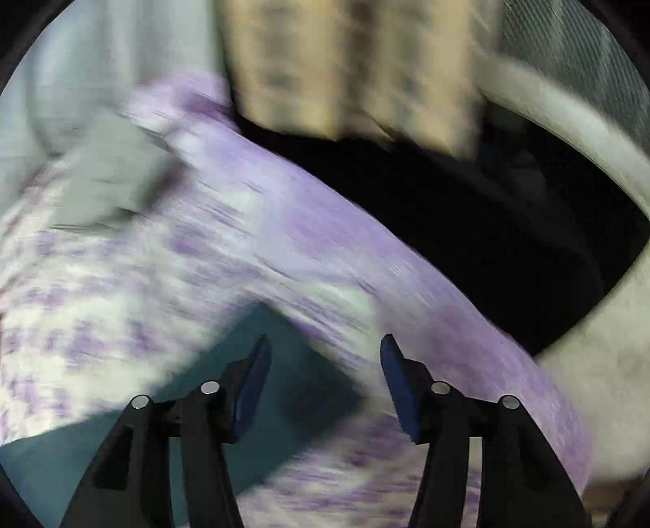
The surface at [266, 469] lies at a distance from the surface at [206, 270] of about 177 mm.
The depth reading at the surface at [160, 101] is 282 mm.
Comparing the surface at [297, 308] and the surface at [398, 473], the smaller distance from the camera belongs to the surface at [398, 473].
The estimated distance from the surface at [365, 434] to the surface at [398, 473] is 38 mm.
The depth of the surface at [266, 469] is 123 mm.
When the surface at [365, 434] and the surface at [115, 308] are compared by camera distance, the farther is the surface at [115, 308].
